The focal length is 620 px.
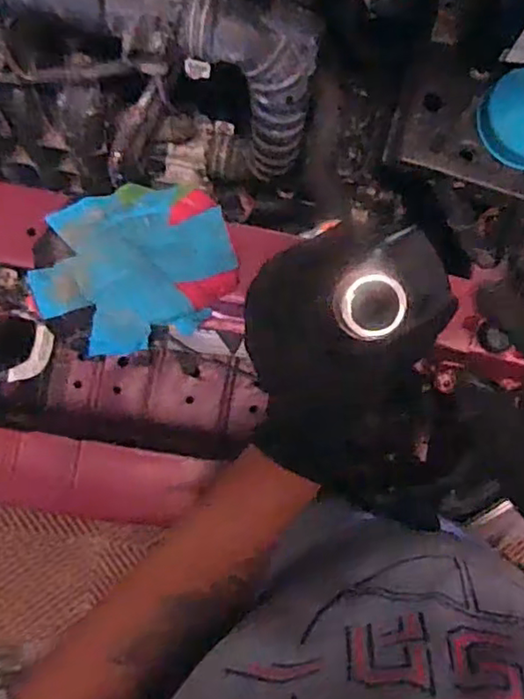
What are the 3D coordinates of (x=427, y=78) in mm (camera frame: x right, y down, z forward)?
(203, -331, 710)

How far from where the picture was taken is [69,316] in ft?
1.787

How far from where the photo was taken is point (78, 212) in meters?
0.556

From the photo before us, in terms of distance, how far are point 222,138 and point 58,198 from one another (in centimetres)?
22.1

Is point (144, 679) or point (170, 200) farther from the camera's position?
point (170, 200)

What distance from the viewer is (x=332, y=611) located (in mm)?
354

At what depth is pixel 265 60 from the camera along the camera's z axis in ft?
1.754

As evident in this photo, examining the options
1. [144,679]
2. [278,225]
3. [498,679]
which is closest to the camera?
[498,679]

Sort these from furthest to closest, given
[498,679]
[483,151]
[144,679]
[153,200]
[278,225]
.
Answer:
1. [278,225]
2. [483,151]
3. [153,200]
4. [144,679]
5. [498,679]

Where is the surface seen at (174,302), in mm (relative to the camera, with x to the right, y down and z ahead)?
(-74, -45, 565)

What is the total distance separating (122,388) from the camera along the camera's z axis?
1.147m

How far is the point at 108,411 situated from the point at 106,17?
74.3cm

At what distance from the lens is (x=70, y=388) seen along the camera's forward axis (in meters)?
1.124

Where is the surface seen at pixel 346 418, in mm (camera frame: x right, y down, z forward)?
(116, 88, 808)

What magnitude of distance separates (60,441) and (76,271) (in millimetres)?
347

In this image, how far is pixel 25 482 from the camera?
846mm

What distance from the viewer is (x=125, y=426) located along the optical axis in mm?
1162

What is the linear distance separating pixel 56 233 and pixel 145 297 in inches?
3.61

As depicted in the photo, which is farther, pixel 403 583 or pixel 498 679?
pixel 403 583

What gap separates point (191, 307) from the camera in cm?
56.4

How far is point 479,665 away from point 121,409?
0.925 meters

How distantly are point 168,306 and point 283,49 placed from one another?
25.0cm
